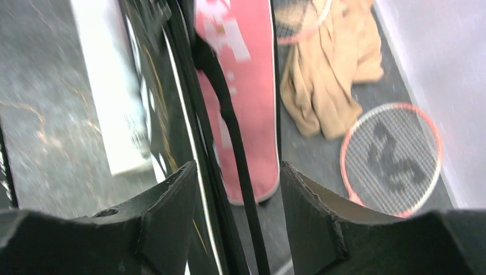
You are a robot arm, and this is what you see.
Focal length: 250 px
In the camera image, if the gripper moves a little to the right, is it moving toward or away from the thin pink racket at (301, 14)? toward
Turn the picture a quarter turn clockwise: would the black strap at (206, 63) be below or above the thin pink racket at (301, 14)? above
